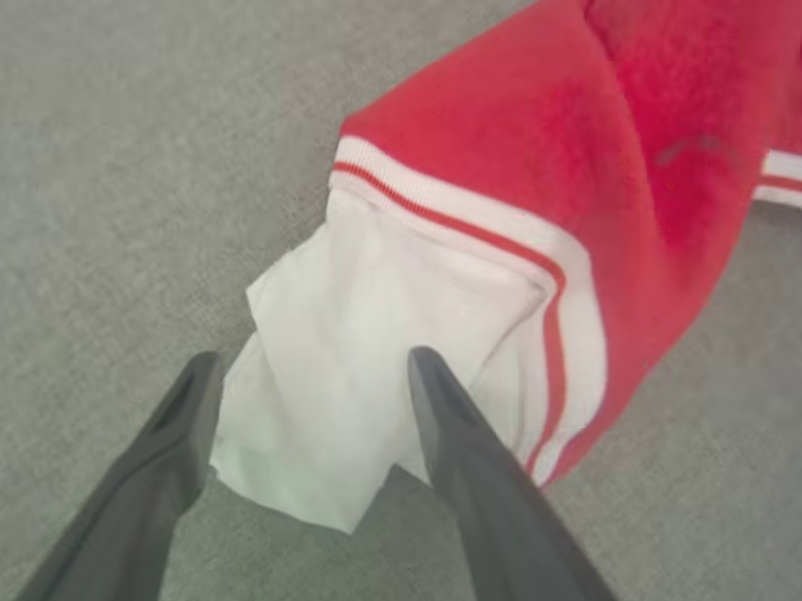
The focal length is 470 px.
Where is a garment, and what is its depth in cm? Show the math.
Pixel: (552, 173)
Opposite edges: (440, 59), (668, 346)
Apparent size = √((668 − 440)² + (346 − 59)²) = 367 px
Physical size ≈ 11.1 cm
Distance = focal length × physical size / apparent size = 470 × 11.1 / 367 = 14.2 cm
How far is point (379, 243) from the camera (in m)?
0.132
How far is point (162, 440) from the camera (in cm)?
7.6
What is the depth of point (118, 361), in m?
0.143
